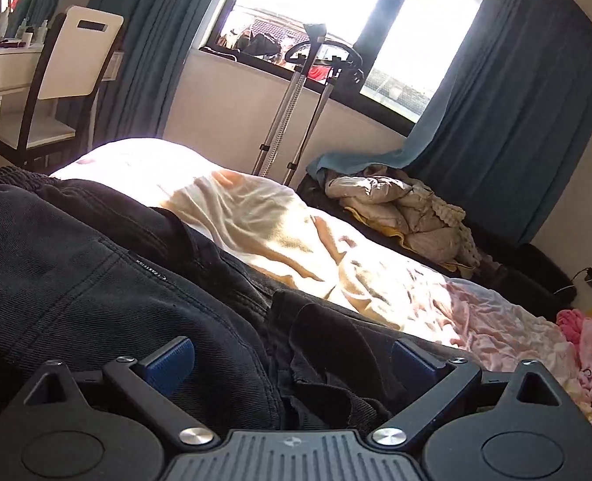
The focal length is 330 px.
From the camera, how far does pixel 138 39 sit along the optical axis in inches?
52.14

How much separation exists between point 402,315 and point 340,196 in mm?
902

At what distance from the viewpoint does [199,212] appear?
0.422m

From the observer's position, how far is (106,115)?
1.494 meters

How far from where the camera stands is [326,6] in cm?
152.4

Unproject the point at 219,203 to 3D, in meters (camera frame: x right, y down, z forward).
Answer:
(-0.112, -0.056, 0.476)

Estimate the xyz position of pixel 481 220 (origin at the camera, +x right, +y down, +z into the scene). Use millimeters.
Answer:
(1163, -143, 1835)

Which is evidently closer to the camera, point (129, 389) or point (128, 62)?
point (129, 389)

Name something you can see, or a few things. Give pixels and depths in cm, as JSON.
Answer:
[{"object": "metal stand", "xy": [292, 101], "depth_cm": 129.1}, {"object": "bed", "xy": [279, 232], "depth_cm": 46.8}, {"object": "chair", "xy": [68, 70], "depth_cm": 83.3}, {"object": "blue curtains", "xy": [516, 123], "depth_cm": 153.9}]

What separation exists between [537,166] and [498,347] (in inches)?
67.53

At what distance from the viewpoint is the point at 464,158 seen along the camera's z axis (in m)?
1.646

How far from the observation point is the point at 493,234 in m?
1.878

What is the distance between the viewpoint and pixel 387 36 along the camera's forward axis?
1553 millimetres

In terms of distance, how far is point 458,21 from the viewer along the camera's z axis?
146.8cm

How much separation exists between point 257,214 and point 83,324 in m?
0.350

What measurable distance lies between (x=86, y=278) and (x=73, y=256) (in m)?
0.021

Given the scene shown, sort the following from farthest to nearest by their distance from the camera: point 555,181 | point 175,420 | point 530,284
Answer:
point 555,181
point 530,284
point 175,420

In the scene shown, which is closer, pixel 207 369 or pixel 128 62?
pixel 207 369
